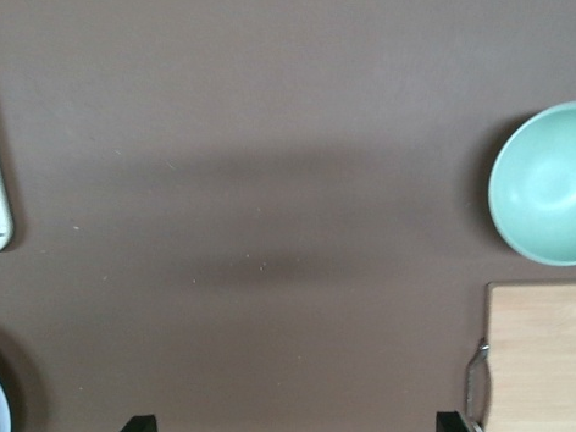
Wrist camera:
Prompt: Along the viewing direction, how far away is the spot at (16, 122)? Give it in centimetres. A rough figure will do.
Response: 50 cm.

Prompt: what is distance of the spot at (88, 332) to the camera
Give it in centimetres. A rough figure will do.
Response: 53 cm.

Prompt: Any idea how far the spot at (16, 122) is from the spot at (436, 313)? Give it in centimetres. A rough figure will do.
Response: 46 cm.

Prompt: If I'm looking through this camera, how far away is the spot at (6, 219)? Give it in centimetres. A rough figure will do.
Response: 52 cm.

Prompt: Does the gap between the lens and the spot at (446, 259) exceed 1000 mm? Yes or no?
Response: No.

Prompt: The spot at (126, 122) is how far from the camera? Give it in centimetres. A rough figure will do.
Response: 48 cm.

